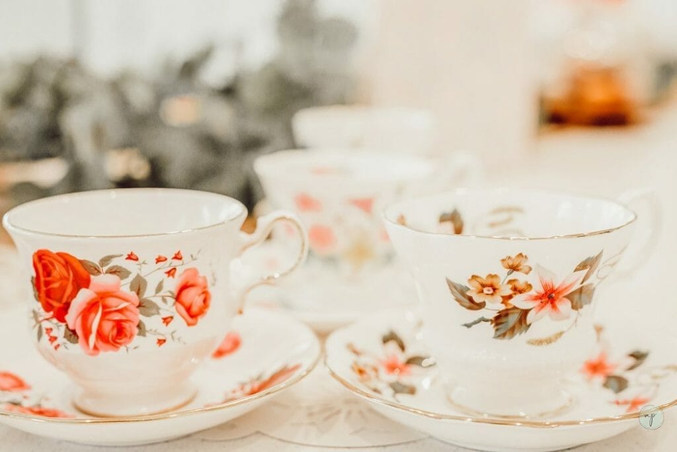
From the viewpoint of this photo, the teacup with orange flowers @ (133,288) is 16in away.
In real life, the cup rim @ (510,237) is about 4in long.
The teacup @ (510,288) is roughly 3in across.
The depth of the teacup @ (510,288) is 16in.
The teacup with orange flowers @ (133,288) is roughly 3in across.
